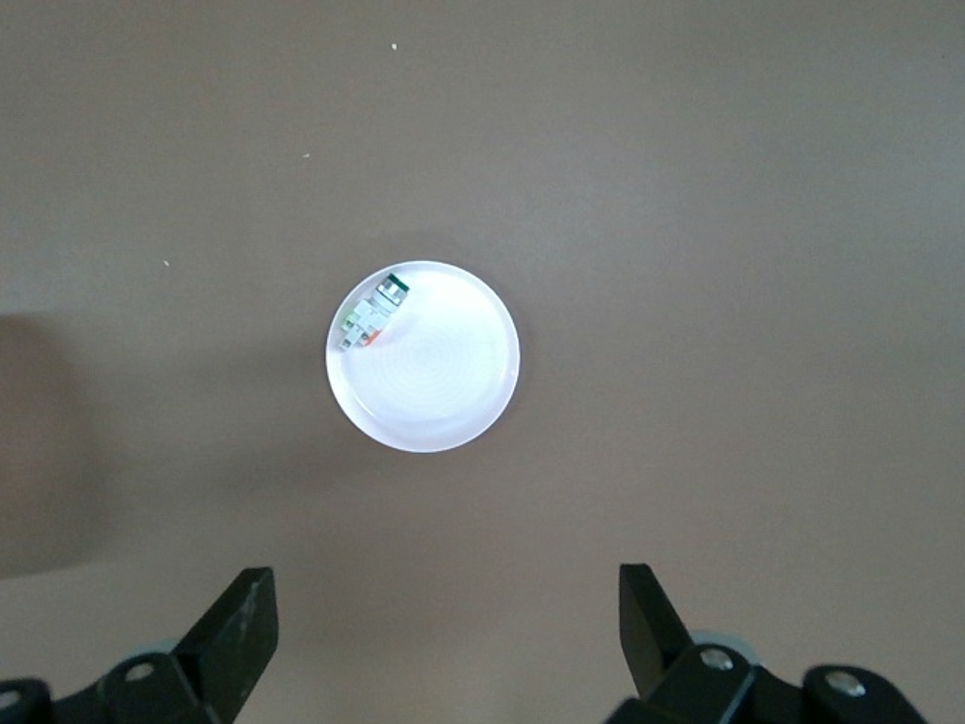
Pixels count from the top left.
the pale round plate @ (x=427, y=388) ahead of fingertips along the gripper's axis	41.2cm
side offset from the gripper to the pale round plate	Left 4.2cm
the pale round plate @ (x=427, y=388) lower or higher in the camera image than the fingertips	Higher
